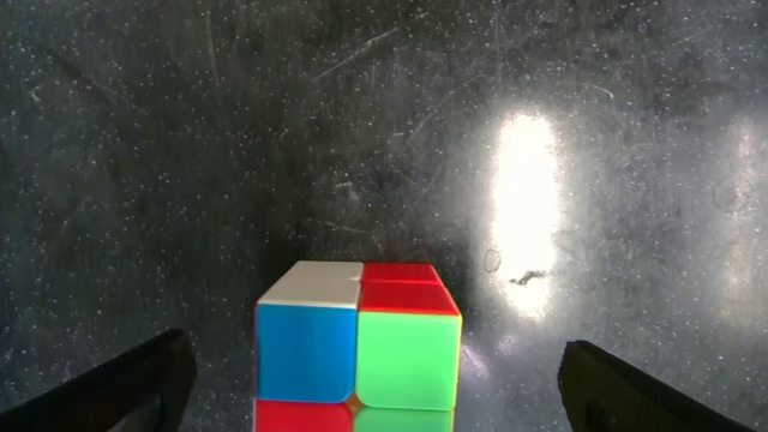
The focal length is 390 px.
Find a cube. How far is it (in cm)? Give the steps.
Position in the image: (305, 319)
Opposite edges: (256, 329), (356, 333)
Apparent size = sqrt((356 - 256)**2 + (333 - 329)**2) = 100 px
Real size ~ 2.5 cm
Distance = focal length * real size / apparent size = 390 * 2.5 / 100 = 9.8 cm
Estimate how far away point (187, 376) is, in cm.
9.5
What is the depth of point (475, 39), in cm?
14.4
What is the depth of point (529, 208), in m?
0.148
